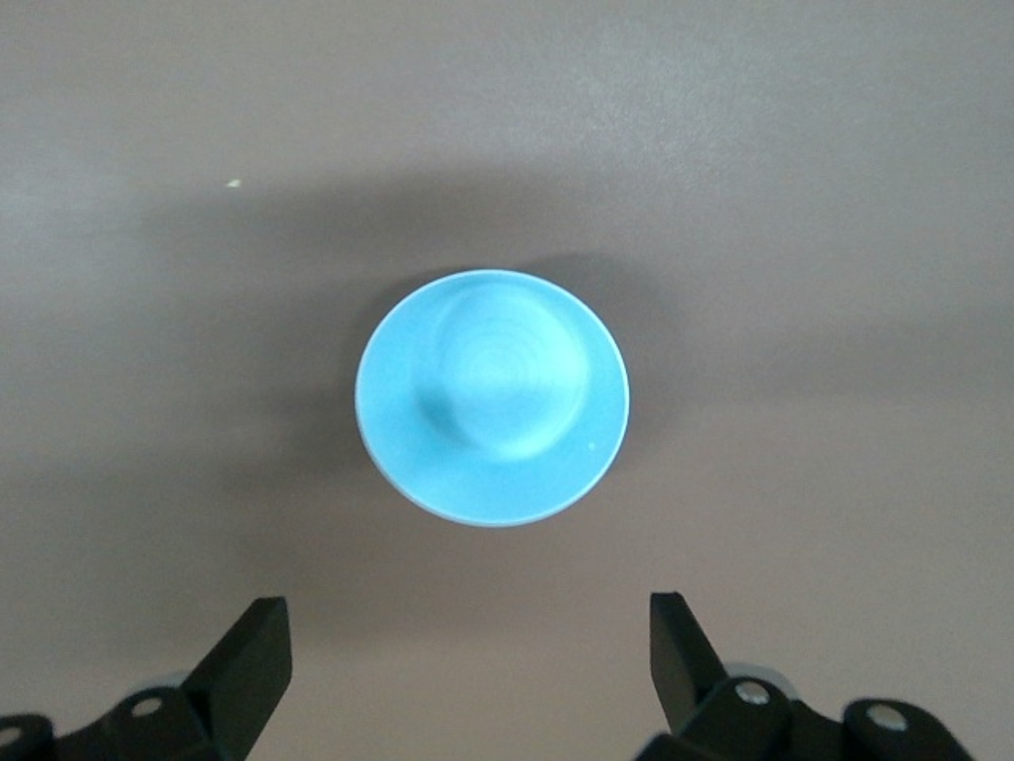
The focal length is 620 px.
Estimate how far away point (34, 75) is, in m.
0.275
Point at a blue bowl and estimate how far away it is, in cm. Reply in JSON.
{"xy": [495, 392], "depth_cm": 31.5}
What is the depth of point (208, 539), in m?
0.352
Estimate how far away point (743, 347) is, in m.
0.305
